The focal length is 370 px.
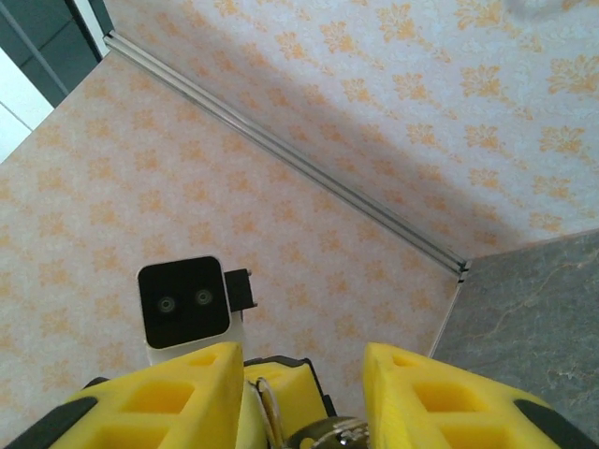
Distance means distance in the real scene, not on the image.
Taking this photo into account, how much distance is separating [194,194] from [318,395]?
714mm

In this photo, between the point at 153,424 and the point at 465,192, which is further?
the point at 465,192

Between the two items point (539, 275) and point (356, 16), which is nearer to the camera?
point (356, 16)

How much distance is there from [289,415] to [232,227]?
0.702 m

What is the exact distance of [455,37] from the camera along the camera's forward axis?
410mm

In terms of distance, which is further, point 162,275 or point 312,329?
point 312,329

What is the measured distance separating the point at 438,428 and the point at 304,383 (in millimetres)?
72

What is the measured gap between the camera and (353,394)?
0.759m

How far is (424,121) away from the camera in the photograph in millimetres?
545

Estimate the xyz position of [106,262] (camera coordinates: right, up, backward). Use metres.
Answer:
(-0.390, -0.081, -0.720)

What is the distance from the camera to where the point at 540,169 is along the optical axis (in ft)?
1.654

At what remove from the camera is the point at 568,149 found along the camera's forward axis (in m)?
0.453

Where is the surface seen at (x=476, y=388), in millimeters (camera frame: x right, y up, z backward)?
(32, -31, -67)

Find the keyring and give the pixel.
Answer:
(269,404)

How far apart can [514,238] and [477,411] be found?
0.711m

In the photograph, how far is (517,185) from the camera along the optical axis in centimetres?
55.5

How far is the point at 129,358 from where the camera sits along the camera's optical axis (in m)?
0.690

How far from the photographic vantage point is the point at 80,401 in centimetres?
6.3
